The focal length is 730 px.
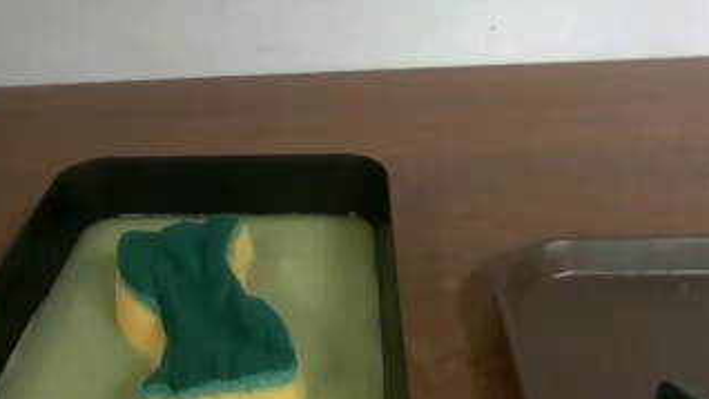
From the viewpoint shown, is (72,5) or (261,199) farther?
(72,5)

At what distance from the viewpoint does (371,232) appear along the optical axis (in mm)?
412

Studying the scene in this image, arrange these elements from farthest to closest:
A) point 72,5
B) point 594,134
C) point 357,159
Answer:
point 72,5, point 594,134, point 357,159

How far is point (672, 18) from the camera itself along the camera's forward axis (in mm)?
624

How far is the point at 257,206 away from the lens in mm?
427

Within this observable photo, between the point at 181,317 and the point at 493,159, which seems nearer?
the point at 181,317

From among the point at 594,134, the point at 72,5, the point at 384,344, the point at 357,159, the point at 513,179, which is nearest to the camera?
the point at 384,344

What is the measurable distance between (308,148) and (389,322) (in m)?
0.207

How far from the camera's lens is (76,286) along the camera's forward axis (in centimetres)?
37.5

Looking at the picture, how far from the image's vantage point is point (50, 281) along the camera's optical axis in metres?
0.375

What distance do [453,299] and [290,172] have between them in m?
0.117

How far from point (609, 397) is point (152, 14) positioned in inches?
18.13

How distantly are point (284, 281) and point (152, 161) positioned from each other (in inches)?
4.40

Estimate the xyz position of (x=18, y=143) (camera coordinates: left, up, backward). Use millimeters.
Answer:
(252, 42, -522)

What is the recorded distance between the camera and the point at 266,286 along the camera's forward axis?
0.374 meters

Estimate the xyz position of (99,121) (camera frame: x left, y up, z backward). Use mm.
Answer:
(201, 61, -553)

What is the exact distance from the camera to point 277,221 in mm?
422

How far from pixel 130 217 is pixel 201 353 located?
16.2 centimetres

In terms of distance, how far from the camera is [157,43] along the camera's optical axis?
609 mm

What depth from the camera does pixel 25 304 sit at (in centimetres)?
34.9

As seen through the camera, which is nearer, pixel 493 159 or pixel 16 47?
pixel 493 159

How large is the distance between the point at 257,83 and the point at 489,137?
206 mm

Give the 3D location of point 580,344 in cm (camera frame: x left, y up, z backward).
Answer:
(-10.3, -6.6, -34.3)
